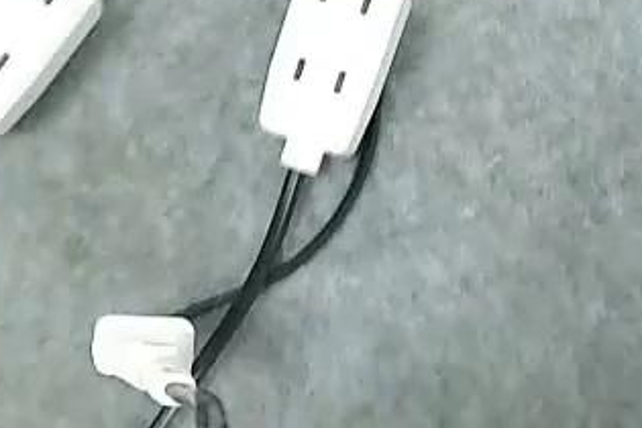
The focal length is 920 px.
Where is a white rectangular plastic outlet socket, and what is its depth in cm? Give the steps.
Pixel: (349, 11)
Edge pixels: (276, 48), (385, 84)
Apparent size = sqrt((385 - 276)**2 + (84 - 48)**2) = 115 px
Actual size ~ 3.5 cm
Distance = focal length * actual size / apparent size = 920 * 3.5 / 115 = 28.0 cm
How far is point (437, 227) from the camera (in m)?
0.304
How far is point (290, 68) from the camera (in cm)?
28.2
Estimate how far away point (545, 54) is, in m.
0.308
